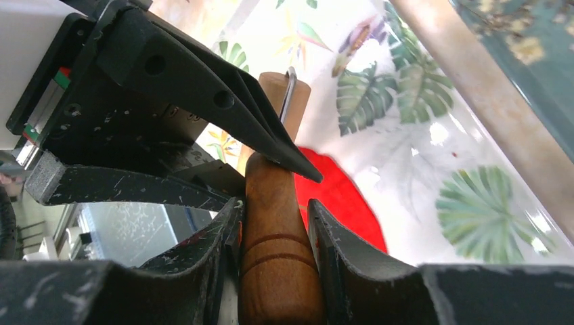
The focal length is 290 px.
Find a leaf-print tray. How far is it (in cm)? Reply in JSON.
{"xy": [391, 122], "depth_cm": 24.2}
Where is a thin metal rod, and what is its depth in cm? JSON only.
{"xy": [288, 101], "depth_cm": 18.5}
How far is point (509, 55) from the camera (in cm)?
19.0
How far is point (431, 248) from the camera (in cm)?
23.1
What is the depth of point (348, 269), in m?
0.07
